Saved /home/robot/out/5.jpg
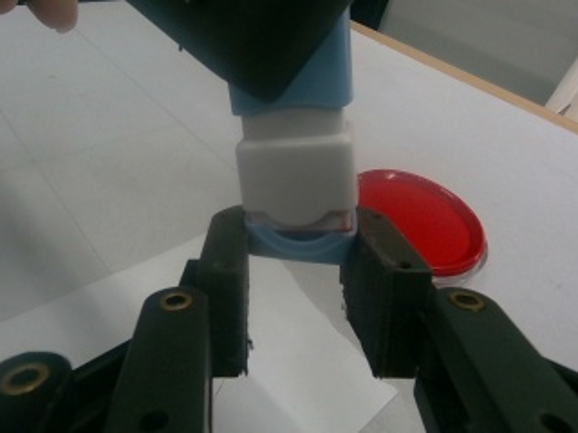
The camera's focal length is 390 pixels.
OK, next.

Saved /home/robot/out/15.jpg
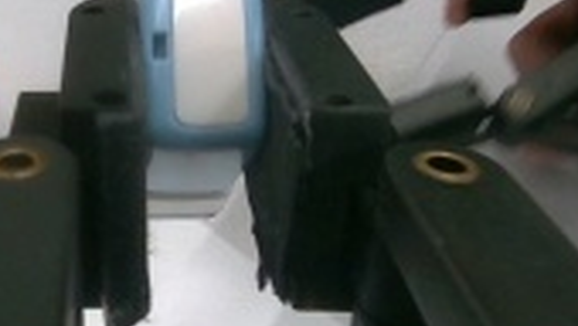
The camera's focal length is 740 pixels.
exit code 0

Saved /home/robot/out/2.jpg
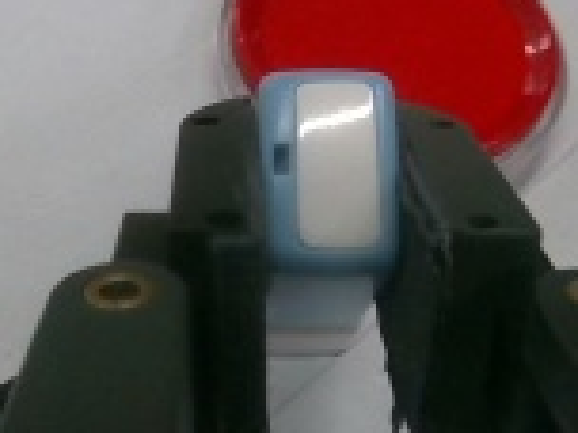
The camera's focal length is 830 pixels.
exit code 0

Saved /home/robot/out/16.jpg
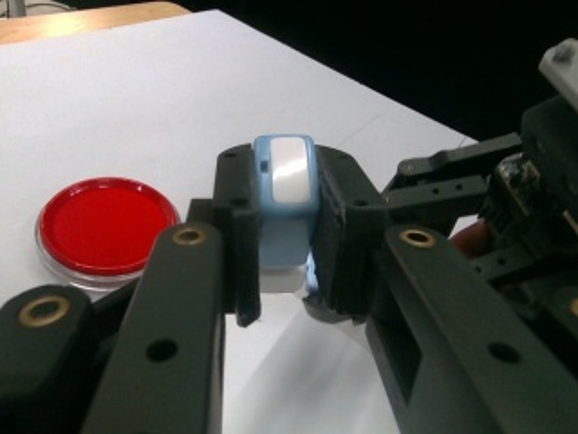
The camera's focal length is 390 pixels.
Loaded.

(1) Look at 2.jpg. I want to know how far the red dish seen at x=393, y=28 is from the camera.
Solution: 0.193 m
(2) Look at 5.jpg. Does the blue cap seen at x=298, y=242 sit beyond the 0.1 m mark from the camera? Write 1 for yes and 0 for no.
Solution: 0
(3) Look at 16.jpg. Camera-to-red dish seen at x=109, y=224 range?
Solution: 0.217 m
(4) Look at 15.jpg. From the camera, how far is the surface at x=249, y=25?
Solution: 0.102 m
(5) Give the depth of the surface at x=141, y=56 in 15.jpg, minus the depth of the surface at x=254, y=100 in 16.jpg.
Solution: -0.309 m
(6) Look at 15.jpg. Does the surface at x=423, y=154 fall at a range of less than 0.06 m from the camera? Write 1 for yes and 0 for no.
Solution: 0
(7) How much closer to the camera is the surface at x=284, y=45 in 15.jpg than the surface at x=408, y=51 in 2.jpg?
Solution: 0.091 m
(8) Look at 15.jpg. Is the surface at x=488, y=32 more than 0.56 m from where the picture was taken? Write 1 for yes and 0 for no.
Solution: 0
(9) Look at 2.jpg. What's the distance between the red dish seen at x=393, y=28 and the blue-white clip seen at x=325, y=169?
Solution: 0.101 m
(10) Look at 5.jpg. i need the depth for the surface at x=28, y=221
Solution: 0.174 m
